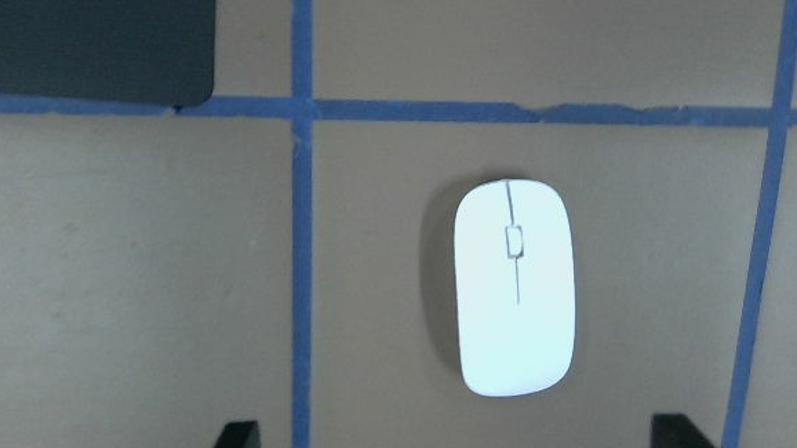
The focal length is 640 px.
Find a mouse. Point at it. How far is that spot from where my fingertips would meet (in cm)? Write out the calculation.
Where the fingertips would meet: at (451, 430), depth ≈ 16.0 cm
Mouse: at (513, 240), depth ≈ 30.4 cm
Forward = object depth − fingertip depth = 30.4 − 16.0 = 14.4 cm
Right of the fingertips ≈ 4.0 cm
Down from the fingertips ≈ -3.8 cm
Total distance = √(forward² + right² + down²) = √(14.4² + 4.0² + (-3.8)²) = 15.4 cm
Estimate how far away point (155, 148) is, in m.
0.305
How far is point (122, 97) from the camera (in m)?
0.298
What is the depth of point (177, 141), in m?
0.305
